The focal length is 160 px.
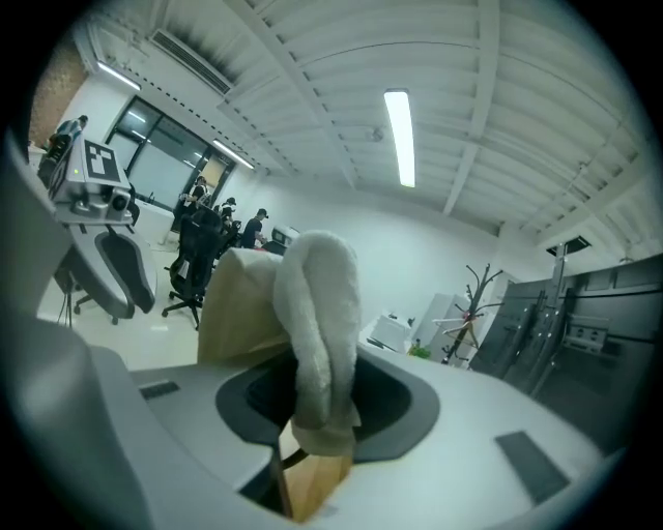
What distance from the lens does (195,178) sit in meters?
3.078

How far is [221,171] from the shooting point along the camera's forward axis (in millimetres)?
3534

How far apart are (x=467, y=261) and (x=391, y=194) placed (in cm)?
168.9

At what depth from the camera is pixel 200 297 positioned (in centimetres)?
150.7

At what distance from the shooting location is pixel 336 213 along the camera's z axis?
2949 millimetres

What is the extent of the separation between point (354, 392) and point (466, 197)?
2.748 m

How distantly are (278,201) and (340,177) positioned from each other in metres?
1.683

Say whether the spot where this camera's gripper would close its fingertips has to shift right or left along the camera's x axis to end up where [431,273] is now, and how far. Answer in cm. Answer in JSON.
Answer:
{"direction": "right", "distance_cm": 149.1}

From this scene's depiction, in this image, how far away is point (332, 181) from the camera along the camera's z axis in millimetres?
3191

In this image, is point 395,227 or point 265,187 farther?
point 265,187

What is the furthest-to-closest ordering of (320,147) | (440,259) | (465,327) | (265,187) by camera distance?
(265,187) > (320,147) > (440,259) > (465,327)

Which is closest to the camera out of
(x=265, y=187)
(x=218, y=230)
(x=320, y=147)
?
(x=218, y=230)

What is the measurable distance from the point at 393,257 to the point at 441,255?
74.3 cm

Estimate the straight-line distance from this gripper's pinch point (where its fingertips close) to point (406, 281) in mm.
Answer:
2389

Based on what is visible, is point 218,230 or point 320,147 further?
point 320,147

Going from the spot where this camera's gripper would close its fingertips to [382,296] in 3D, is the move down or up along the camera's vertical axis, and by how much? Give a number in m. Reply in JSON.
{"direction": "down", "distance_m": 0.465}

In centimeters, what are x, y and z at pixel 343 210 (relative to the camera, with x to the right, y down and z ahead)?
(25.8, -100.1, 290.4)

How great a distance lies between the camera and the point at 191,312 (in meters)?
1.395

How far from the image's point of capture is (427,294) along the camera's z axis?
79.50 inches

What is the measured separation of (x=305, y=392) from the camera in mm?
71

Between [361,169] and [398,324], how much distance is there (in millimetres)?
2562

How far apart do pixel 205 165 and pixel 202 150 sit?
1.327 ft

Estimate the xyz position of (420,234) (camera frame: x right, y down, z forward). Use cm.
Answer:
(141.3, -44.5, 223.3)

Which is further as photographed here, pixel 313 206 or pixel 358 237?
pixel 313 206

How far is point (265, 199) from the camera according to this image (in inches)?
156.54

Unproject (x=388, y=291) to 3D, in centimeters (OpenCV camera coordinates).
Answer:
(89.6, 43.6, 226.7)

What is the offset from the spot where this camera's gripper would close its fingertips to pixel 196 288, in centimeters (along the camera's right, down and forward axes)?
(-122.5, 18.3, 106.7)
